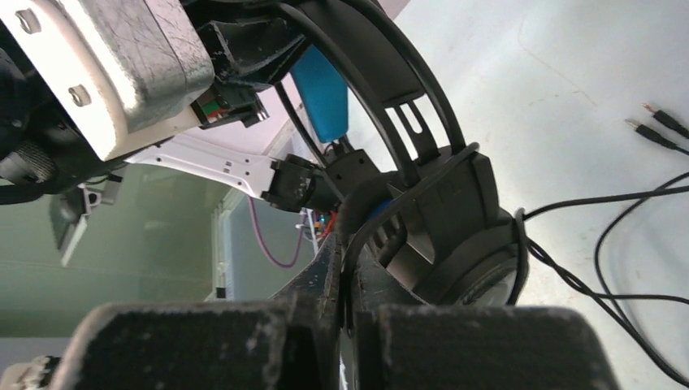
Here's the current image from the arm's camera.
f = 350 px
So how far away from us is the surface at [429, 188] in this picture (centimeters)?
15.8 cm

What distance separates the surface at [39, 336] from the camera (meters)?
1.655 m

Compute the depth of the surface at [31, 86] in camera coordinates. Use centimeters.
14.8 cm

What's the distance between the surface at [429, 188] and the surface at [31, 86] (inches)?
7.0 in

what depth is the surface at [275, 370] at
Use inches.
1.3 in

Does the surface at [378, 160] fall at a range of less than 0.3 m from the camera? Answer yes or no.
No

